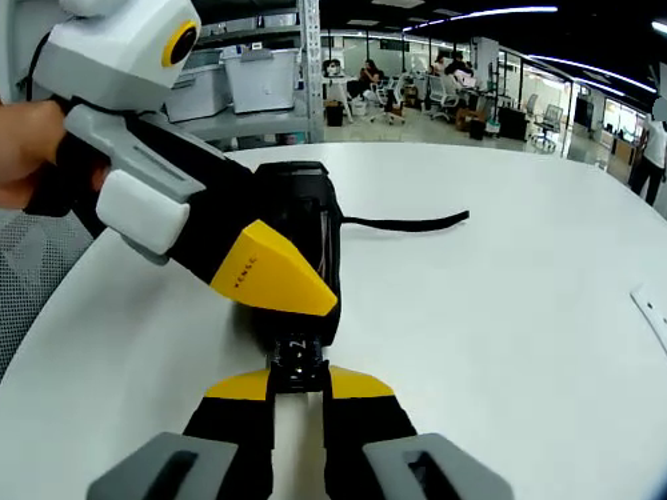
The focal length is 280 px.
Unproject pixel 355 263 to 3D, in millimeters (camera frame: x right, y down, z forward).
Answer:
(17, 10, 216)

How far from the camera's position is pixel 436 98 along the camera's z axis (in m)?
4.269

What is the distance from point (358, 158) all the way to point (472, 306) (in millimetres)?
307

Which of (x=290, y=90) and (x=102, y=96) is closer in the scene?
(x=102, y=96)

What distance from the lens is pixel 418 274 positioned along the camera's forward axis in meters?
0.205

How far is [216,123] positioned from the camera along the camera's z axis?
0.946m

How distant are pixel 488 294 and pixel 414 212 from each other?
0.402 feet

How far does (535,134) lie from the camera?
3857mm

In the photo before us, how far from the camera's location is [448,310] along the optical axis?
0.176 meters

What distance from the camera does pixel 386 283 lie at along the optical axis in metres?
0.198

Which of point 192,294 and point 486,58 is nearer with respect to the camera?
point 192,294

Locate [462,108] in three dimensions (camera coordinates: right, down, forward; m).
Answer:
(2.181, -2.264, 3.879)

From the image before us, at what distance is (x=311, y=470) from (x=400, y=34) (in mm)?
6811

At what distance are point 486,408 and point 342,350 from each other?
0.294ft

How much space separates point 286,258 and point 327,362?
0.053m

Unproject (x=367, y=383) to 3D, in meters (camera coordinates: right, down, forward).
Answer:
(0.013, 0.048, 0.093)

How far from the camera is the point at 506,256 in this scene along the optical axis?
0.220 metres

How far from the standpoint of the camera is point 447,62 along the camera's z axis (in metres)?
4.478

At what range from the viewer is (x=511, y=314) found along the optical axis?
0.553 feet

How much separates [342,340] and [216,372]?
0.241 feet

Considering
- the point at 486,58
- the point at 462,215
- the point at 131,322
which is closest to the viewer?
the point at 131,322

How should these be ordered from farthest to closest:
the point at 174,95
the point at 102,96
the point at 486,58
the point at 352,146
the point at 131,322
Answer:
the point at 486,58
the point at 174,95
the point at 352,146
the point at 131,322
the point at 102,96
